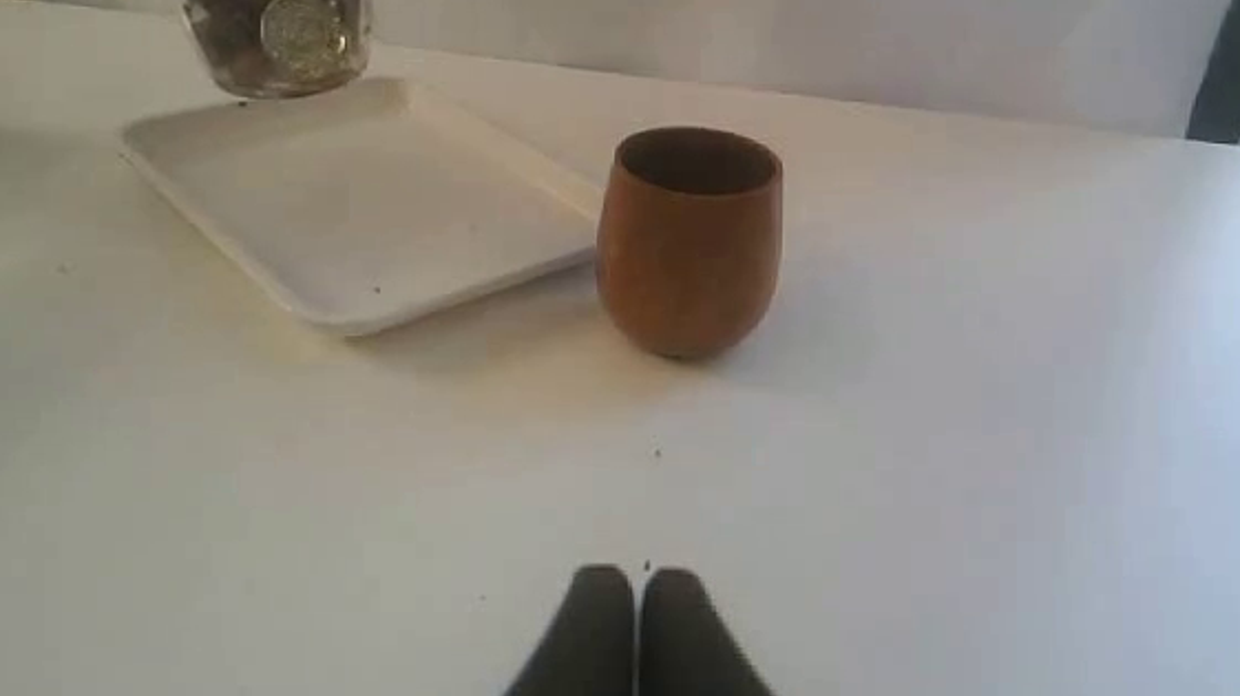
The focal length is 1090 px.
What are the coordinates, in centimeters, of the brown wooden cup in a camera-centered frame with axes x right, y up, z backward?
2.5, 6.0, -39.7
